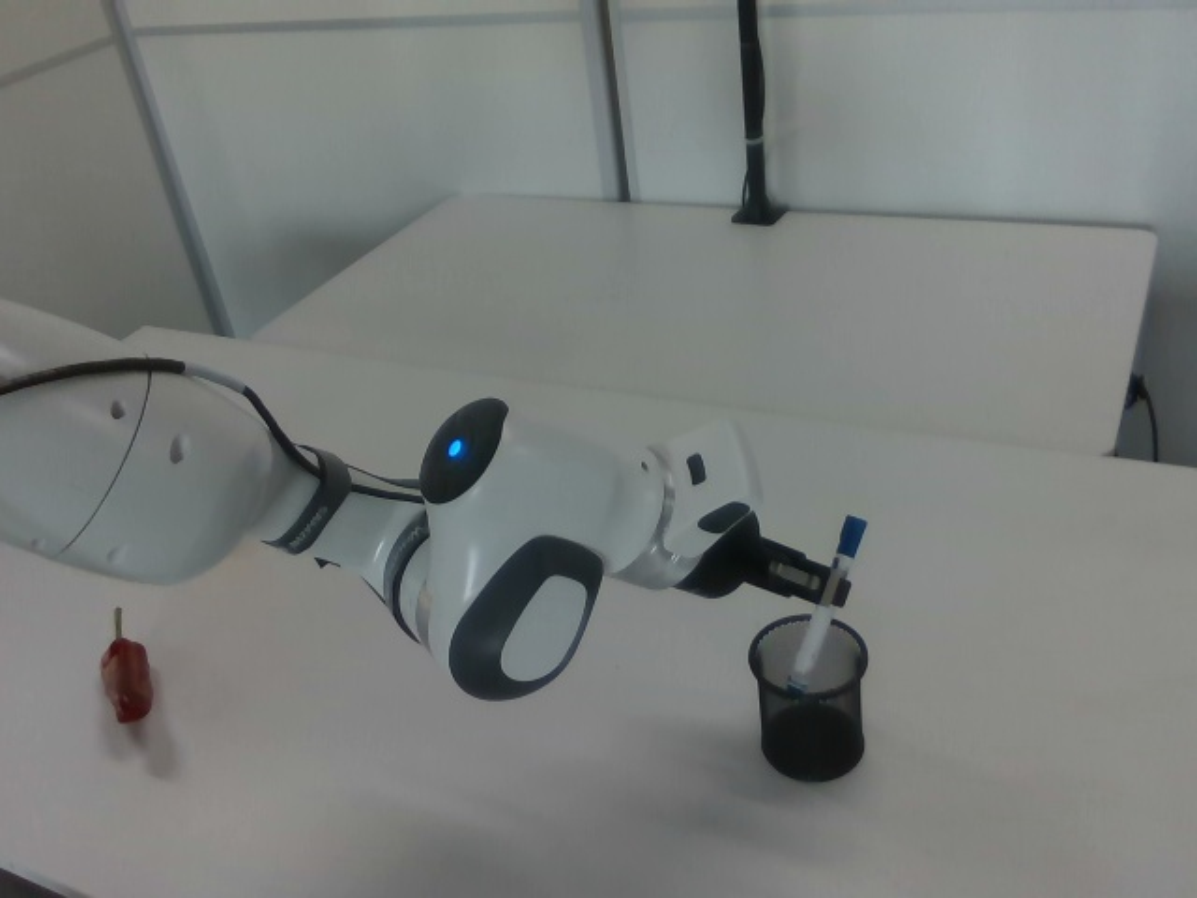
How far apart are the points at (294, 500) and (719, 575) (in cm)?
27.7
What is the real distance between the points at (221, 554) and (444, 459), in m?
0.142
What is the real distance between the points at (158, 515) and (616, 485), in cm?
26.5
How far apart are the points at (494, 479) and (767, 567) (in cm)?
23.2
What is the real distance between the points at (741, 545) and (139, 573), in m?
0.381
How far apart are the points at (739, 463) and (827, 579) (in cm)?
13.1
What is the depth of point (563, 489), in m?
0.654
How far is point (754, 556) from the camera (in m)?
0.764
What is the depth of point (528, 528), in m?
0.654
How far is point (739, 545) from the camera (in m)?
0.755
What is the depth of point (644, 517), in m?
0.694
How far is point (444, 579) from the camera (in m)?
0.662
